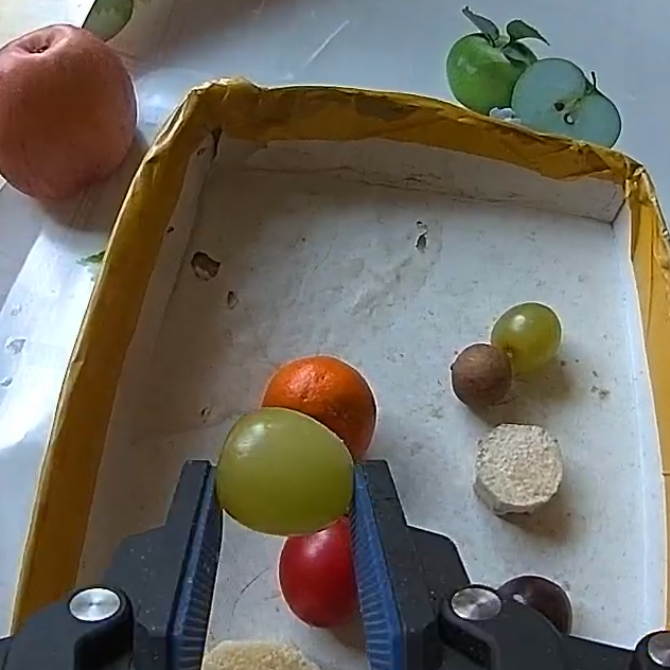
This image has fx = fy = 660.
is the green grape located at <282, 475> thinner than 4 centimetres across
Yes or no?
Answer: Yes.
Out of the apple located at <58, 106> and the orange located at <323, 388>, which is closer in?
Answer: orange
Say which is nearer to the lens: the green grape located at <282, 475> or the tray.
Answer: green grape
